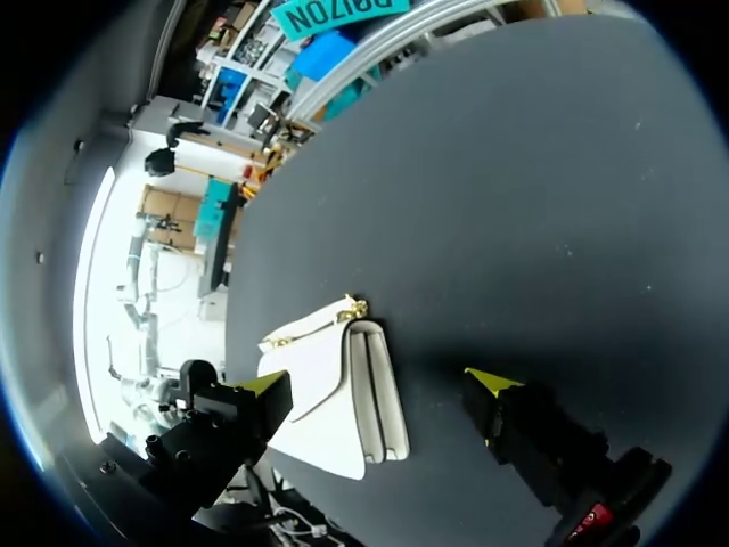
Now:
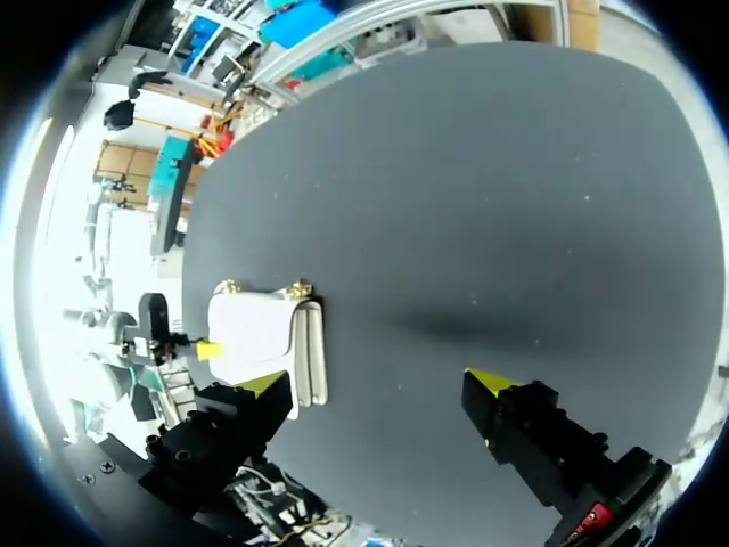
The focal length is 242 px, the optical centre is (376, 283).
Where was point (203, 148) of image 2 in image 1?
[246, 195]
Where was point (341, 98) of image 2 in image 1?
[375, 105]
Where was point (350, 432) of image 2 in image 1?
[412, 470]
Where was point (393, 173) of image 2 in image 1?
[443, 152]
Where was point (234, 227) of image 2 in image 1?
[277, 250]
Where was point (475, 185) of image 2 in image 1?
[531, 141]
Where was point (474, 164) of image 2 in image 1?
[523, 124]
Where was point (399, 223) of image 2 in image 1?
[459, 197]
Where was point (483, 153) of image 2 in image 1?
[528, 113]
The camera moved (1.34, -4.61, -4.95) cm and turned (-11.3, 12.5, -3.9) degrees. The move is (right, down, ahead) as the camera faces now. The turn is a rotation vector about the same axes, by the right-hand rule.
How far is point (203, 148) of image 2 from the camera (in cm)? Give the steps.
Match in image 1: (246, 195)
Lens distortion: too large to triangulate
Depth ≈ 206.3 cm
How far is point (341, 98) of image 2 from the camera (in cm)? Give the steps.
Match in image 1: (375, 105)
Lens distortion: too large to triangulate
Depth ≈ 27.6 cm
